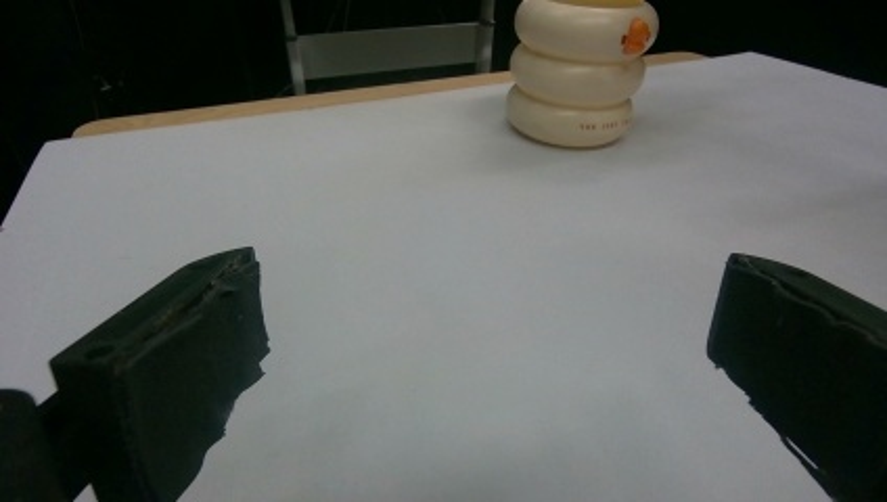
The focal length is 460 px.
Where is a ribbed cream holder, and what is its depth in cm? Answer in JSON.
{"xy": [586, 36], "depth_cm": 30.3}
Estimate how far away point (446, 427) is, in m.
0.166
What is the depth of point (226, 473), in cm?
15.1
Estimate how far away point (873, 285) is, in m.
0.236
